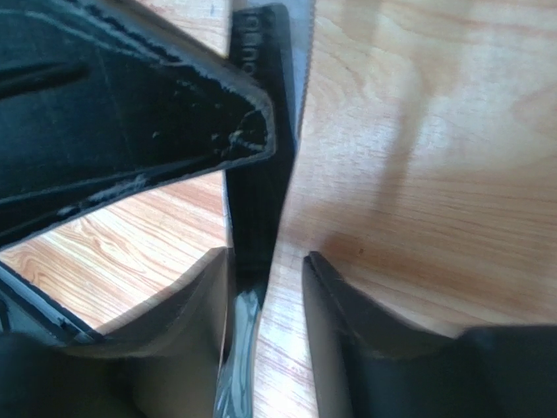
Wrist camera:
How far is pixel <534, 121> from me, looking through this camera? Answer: The camera is 100 millimetres from pixel <534, 121>.
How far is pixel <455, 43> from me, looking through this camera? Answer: The camera is 106 millimetres from pixel <455, 43>.
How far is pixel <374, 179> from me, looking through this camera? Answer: The camera is 130 millimetres from pixel <374, 179>.
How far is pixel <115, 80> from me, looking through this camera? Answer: The camera is 68 millimetres from pixel <115, 80>.
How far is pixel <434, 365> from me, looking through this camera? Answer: The camera is 39 millimetres from pixel <434, 365>.
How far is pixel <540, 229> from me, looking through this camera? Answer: The camera is 106 millimetres from pixel <540, 229>.
